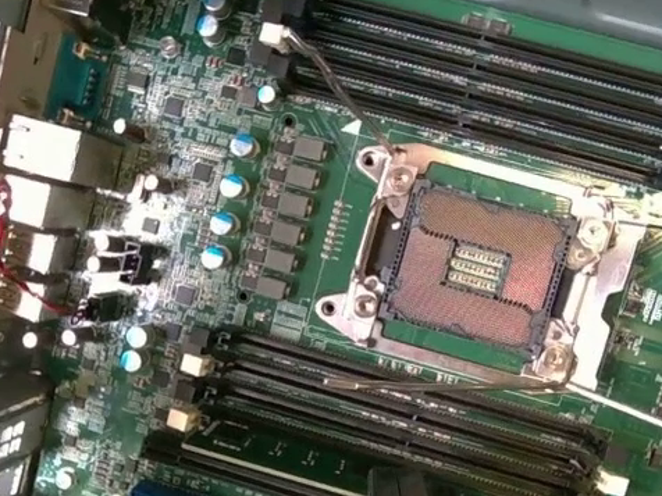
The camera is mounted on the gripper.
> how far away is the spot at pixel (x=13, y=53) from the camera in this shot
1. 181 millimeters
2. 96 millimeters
1. 181 millimeters
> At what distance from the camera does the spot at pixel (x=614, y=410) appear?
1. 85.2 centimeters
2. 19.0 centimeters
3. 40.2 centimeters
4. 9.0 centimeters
2. 19.0 centimeters
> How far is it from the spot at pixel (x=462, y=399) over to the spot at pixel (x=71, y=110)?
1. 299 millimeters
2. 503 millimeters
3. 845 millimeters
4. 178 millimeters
4. 178 millimeters
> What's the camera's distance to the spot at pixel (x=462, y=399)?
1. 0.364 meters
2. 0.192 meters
2. 0.192 meters
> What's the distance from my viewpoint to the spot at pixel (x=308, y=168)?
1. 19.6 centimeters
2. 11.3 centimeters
1. 19.6 centimeters
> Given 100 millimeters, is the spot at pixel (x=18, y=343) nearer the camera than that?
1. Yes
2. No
2. No
